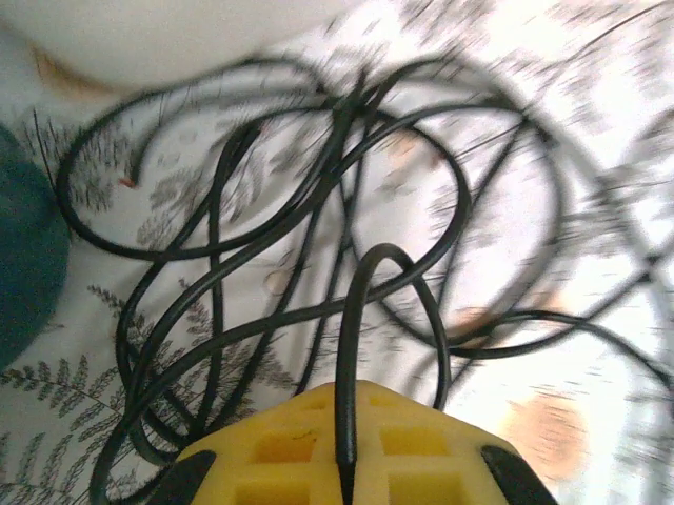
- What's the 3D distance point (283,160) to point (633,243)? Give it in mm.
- 123 millimetres
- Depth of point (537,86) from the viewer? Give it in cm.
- 14.6 centimetres
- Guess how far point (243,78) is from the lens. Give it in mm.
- 141 millimetres
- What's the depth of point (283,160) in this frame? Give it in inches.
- 5.4 inches
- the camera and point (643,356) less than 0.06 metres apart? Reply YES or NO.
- NO
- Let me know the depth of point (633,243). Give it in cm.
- 13.9 centimetres
